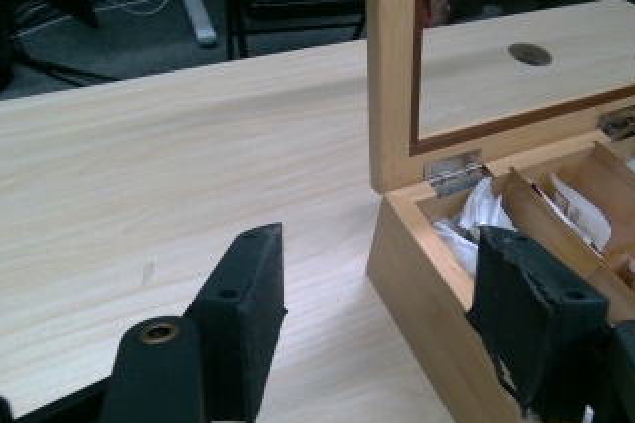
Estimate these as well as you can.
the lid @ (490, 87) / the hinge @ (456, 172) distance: 24.2 cm
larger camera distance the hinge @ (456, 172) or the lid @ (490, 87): The lid
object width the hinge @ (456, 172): 1.9 cm
